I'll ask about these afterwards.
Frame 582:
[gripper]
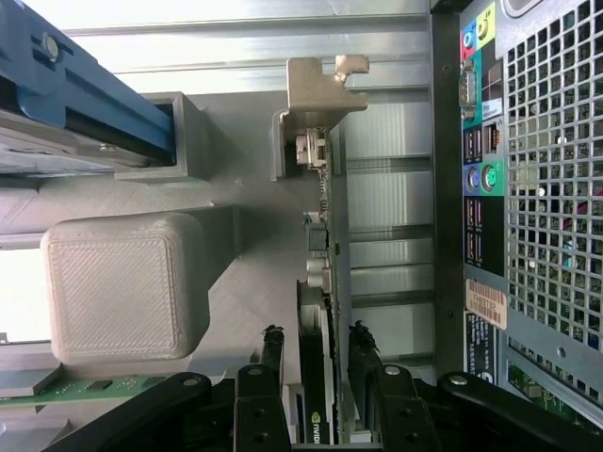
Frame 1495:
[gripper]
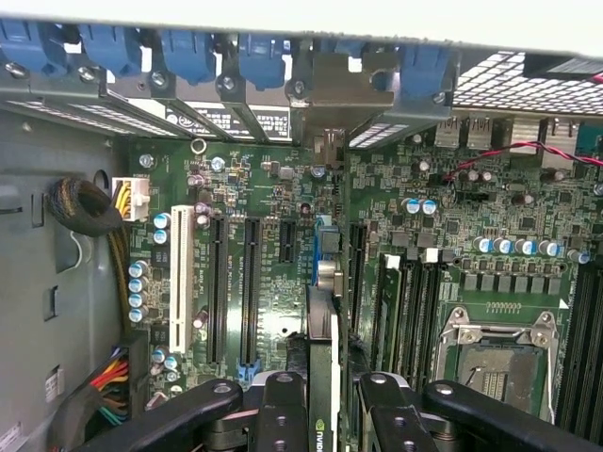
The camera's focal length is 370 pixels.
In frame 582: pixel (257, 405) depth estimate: 8.3 cm
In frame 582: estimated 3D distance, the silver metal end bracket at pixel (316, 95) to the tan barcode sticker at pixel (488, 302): 14.5 cm
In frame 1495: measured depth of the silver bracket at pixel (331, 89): 10.6 cm
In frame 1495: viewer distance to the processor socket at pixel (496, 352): 23.0 cm
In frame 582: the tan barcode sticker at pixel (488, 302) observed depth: 18.1 cm
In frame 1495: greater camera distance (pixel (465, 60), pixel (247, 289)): pixel (247, 289)
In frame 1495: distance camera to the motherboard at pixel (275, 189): 21.8 cm
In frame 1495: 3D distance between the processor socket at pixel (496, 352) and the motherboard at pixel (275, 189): 17.1 cm
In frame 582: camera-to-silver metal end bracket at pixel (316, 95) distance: 8.7 cm
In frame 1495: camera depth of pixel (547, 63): 8.2 cm
